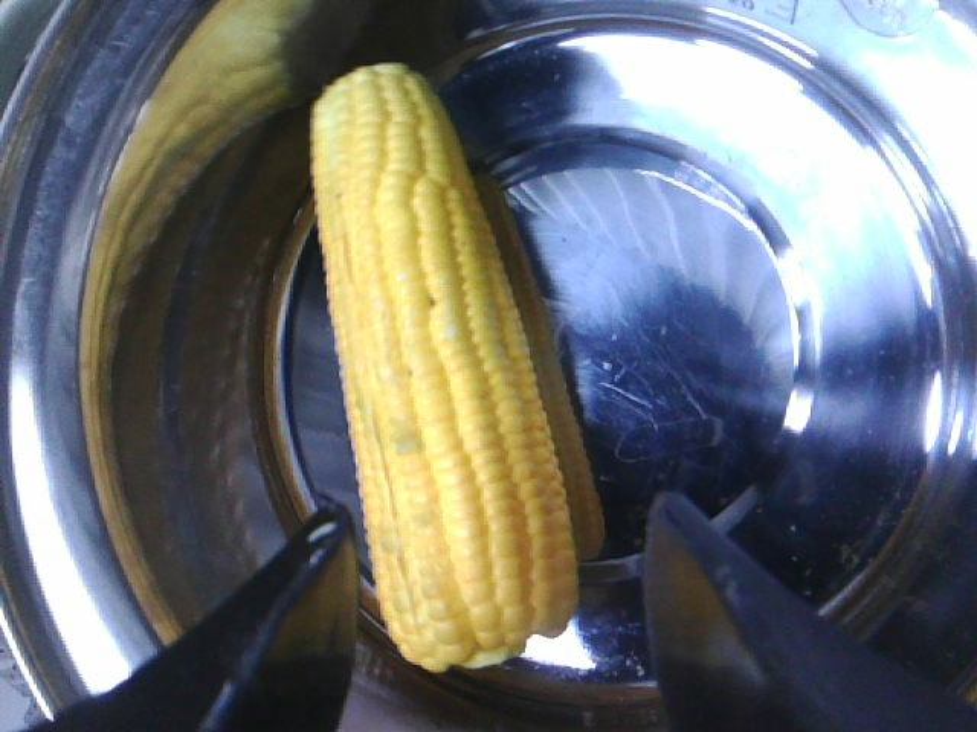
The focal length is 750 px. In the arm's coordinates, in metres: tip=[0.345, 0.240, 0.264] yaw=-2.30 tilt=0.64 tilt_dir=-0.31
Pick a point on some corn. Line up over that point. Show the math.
Corn: pixel (463, 491)
Going straight down, the gripper lands at: (572, 539)
Offset right in the image ≈ -0.021 m
Offset up in the image ≈ 0.012 m
Image right, in the arm's axes = (cos(yaw), sin(yaw)) = (cos(-2.30), sin(-2.30)) = (-0.666, -0.746)
Image up, in the arm's axes = (-sin(yaw), cos(yaw)) = (0.746, -0.666)
Move = offset right × image right + offset up × image up = -0.021 × (-0.666, -0.746) + 0.012 × (0.746, -0.666) = (0.023, 0.008) m
Target = tip + move = (0.345, 0.240) + (0.023, 0.008) = (0.368, 0.248) m
Distance to move = √(0.023² + 0.008²) = 0.024 m
Lined up already (within 0.02 m)? 0.024 ≥ 0.02, so no
